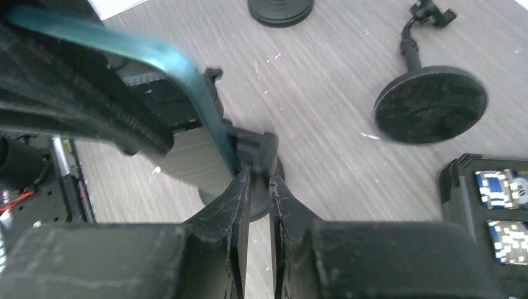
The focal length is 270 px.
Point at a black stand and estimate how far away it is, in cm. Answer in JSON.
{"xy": [431, 103], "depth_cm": 29.6}
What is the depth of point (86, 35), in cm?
7.5
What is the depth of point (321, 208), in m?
0.335
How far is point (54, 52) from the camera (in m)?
0.086
